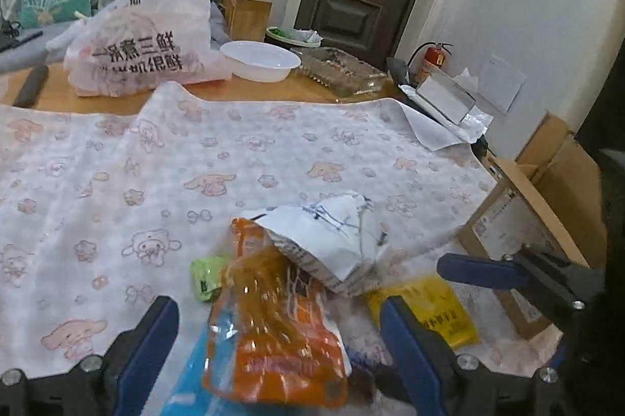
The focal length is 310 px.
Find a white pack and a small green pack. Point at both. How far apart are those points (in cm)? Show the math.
White pack: pixel (326, 238), depth ≈ 19.8 cm
Small green pack: pixel (207, 276), depth ≈ 21.8 cm
Gap across the image ≈ 8.7 cm
Depth gap = 21.8 − 19.8 = 2.0 cm
Total distance = √(gap across the image² + depth gap²) = √(8.7² + 2.0²) = 8.9 cm
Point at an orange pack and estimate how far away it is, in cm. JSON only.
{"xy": [281, 340], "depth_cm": 15.4}
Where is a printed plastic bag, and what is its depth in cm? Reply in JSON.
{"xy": [143, 45], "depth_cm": 31.5}
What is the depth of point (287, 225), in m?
0.204
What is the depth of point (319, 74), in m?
0.518
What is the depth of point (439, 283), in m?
0.251
